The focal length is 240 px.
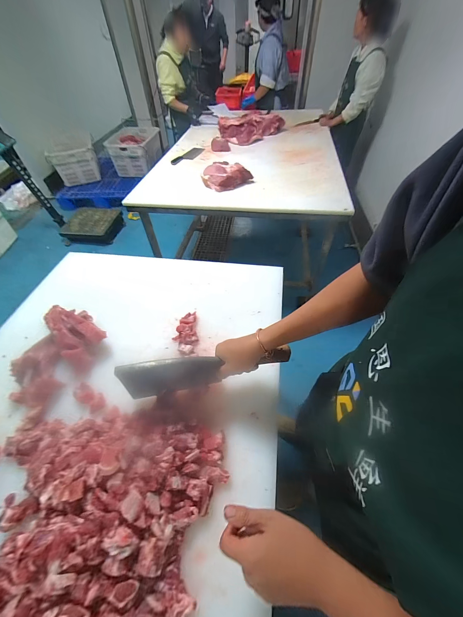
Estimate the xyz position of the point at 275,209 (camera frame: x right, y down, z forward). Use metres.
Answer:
(0.216, -0.487, 1.188)

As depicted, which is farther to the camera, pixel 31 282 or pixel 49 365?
pixel 31 282

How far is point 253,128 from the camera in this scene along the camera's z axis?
5.334ft

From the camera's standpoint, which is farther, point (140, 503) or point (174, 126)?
point (174, 126)

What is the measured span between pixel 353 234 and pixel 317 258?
339mm

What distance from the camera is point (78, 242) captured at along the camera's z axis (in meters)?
2.013

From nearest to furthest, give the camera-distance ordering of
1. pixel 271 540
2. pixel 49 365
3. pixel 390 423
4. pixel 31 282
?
pixel 390 423, pixel 271 540, pixel 49 365, pixel 31 282

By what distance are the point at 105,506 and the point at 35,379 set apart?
1.026 ft

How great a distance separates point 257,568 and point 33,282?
2166mm

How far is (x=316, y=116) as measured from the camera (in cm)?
185.3

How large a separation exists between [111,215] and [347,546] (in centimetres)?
241.0

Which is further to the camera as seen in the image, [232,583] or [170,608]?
[232,583]

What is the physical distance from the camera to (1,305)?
5.484 feet

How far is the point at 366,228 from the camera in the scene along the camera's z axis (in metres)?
1.959

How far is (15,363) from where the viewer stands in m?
0.513

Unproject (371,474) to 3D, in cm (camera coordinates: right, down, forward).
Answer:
(11.8, 14.0, 20.4)

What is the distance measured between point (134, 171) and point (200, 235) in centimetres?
99.4

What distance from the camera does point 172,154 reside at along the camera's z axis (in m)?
1.525

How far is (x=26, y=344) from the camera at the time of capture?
61.8 cm

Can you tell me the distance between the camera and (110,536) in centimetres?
35.9

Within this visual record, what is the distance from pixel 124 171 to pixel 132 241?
865 millimetres

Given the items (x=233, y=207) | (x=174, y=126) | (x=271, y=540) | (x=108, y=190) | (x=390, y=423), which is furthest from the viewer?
(x=108, y=190)

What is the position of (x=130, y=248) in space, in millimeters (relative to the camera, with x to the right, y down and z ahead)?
(-864, -509, 2056)
